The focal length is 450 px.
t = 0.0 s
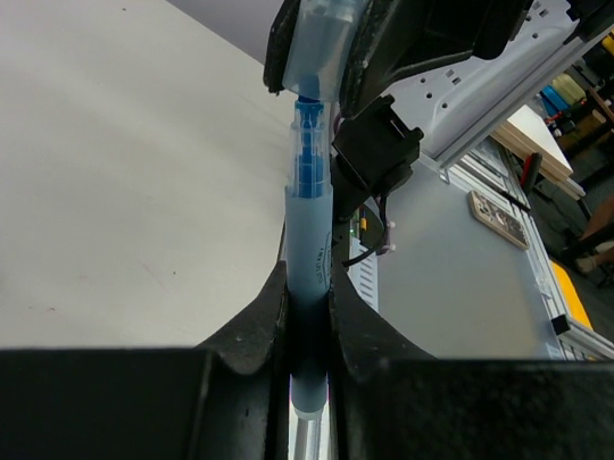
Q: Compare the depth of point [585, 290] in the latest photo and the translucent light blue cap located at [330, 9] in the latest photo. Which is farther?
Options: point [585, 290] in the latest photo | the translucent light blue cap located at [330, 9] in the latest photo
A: point [585, 290] in the latest photo
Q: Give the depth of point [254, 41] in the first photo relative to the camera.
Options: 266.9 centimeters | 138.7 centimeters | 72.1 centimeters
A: 72.1 centimeters
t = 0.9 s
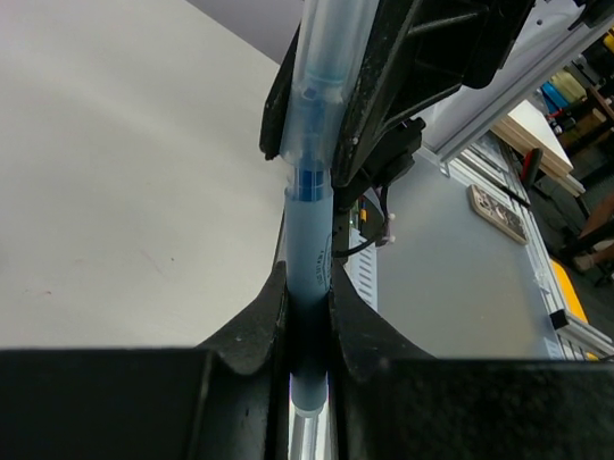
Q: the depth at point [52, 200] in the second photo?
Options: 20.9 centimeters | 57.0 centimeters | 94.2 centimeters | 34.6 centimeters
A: 34.6 centimeters
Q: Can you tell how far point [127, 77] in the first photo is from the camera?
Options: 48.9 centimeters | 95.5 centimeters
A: 48.9 centimeters
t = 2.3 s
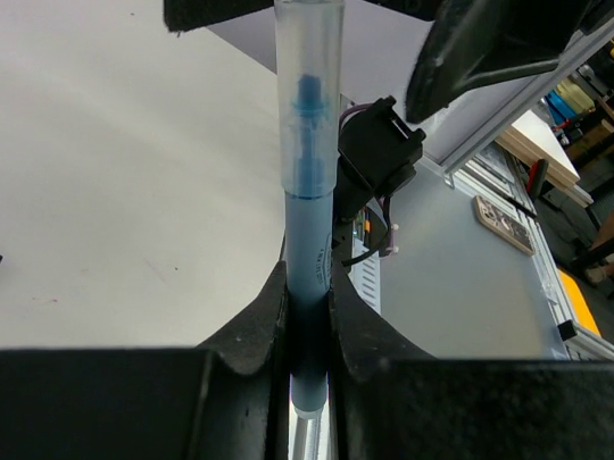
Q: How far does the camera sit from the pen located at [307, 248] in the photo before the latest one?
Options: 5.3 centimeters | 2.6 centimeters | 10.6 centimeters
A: 10.6 centimeters
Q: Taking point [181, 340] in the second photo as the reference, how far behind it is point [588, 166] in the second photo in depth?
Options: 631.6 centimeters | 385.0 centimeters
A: 385.0 centimeters
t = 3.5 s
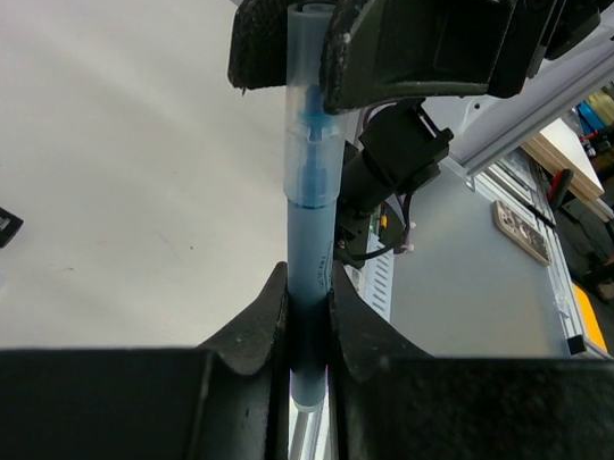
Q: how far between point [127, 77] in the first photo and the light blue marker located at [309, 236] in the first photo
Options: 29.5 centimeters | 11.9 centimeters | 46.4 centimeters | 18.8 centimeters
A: 46.4 centimeters
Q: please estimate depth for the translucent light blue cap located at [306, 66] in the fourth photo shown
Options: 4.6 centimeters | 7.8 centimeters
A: 7.8 centimeters
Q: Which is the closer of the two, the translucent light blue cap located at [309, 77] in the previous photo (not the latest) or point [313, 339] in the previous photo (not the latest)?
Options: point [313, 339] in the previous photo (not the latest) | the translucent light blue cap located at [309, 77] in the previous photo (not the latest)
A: the translucent light blue cap located at [309, 77] in the previous photo (not the latest)
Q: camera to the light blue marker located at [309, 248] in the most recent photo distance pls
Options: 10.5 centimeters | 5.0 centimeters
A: 10.5 centimeters
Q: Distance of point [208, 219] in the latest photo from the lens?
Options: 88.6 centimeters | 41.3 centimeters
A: 41.3 centimeters
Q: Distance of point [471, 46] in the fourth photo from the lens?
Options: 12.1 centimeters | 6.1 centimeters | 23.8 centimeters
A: 12.1 centimeters
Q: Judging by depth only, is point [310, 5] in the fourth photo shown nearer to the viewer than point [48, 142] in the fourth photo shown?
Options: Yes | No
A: Yes
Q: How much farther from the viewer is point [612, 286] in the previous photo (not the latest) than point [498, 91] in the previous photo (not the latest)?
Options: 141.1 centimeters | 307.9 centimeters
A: 307.9 centimeters
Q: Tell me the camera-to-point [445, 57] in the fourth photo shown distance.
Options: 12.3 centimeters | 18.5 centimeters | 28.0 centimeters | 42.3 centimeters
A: 12.3 centimeters
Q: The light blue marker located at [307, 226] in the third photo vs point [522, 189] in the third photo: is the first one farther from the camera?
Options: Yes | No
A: No
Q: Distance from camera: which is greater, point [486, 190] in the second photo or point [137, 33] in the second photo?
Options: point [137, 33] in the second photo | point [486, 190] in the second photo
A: point [486, 190] in the second photo
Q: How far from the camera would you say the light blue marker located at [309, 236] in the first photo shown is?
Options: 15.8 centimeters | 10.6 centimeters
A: 10.6 centimeters
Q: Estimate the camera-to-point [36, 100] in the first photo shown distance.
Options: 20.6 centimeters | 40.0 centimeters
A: 40.0 centimeters
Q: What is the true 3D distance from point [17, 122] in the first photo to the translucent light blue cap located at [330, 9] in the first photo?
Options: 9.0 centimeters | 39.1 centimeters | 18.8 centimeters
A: 39.1 centimeters
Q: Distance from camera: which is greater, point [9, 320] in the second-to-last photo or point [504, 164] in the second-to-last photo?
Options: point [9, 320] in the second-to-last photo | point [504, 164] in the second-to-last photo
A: point [504, 164] in the second-to-last photo
